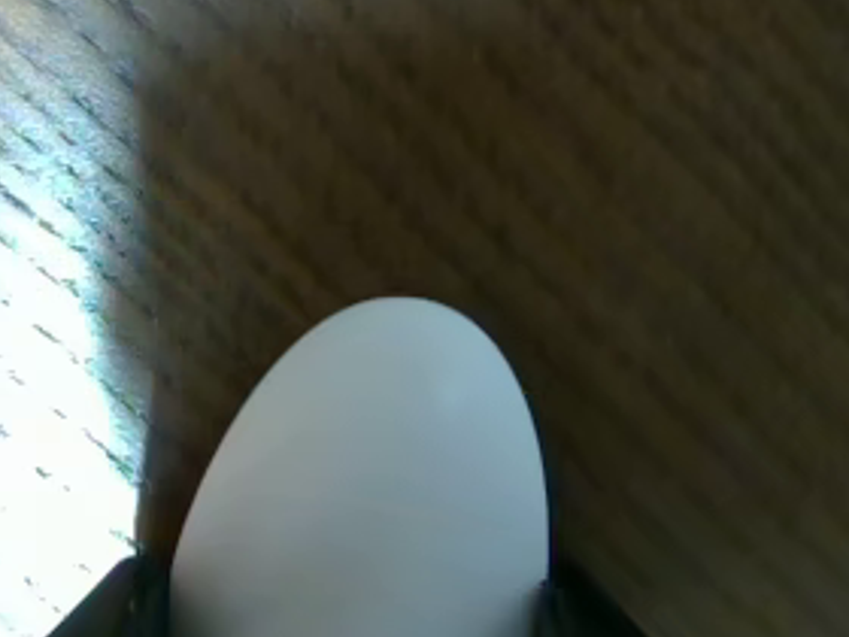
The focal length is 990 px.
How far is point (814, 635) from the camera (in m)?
0.095
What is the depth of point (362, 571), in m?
0.084
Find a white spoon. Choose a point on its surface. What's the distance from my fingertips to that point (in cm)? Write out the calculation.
Where the fingertips would meet: at (326, 610), depth ~ 9.5 cm
White spoon: at (365, 544), depth ~ 8.4 cm
Ahead = object depth - fingertip depth = 8.4 - 9.5 = -1.1 cm
Right of the fingertips ~ 0.3 cm
Down from the fingertips ~ -1.0 cm
Straight-line distance = sqrt(ahead**2 + right**2 + down**2) = sqrt((-1.1)**2 + 0.3**2 + (-1.0)**2) = 1.5 cm
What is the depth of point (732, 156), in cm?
7.9
